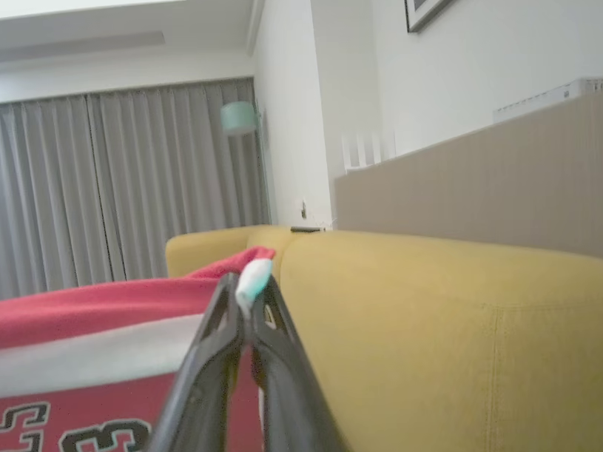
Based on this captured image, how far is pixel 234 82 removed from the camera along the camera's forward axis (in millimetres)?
3481

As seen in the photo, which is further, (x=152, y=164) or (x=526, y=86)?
(x=152, y=164)

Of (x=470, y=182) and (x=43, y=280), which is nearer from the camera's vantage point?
(x=470, y=182)

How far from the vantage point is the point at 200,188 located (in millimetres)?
3388

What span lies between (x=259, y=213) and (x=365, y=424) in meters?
2.983

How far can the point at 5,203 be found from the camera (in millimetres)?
2954

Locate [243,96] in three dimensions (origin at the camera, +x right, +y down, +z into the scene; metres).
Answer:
(-0.558, -1.222, 3.503)

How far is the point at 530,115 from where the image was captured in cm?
69.1

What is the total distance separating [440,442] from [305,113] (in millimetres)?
1723

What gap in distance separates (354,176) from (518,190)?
803mm

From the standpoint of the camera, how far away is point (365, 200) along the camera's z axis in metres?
1.403

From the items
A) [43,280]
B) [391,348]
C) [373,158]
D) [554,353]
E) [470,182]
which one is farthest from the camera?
[43,280]

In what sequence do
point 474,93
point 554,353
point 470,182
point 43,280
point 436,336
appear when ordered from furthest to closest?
point 43,280
point 474,93
point 470,182
point 436,336
point 554,353

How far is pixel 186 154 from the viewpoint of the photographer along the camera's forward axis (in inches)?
132.30

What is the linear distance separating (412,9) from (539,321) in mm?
1318

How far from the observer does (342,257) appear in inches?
33.35

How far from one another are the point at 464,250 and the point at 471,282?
0.495 ft

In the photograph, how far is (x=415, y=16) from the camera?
1.375 m

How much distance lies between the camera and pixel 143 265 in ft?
10.655

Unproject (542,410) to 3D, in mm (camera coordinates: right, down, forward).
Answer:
(233, 180, 370)

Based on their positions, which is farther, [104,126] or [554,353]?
[104,126]

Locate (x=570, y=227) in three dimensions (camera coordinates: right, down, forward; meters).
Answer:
(0.412, 0.004, 0.623)

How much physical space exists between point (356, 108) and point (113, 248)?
101.37 inches
